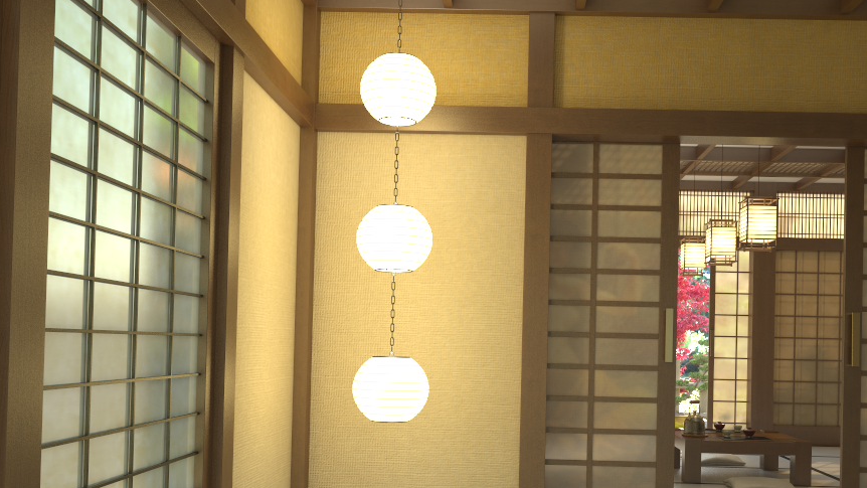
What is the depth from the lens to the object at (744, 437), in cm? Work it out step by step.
Opposite edges: (717, 437), (768, 437)
Actual span parallel to the image plane ≈ 42.4 cm
Span in pixels = 768 − 717 = 51 px
Focal length ≈ 890 px
Distance = focal length × actual span ÷ span in pixels = 890 × 42.4 ÷ 51 = 739.9 cm
